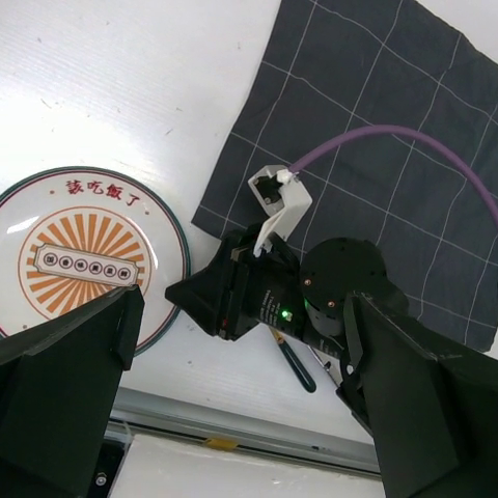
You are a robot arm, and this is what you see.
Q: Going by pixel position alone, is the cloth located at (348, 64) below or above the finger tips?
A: Above
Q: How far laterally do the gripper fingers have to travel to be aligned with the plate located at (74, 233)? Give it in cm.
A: Left: 17.6 cm
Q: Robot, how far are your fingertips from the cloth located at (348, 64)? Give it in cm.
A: About 41.6 cm
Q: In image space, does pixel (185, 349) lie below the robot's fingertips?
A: Yes
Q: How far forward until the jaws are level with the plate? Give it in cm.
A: About 18.5 cm
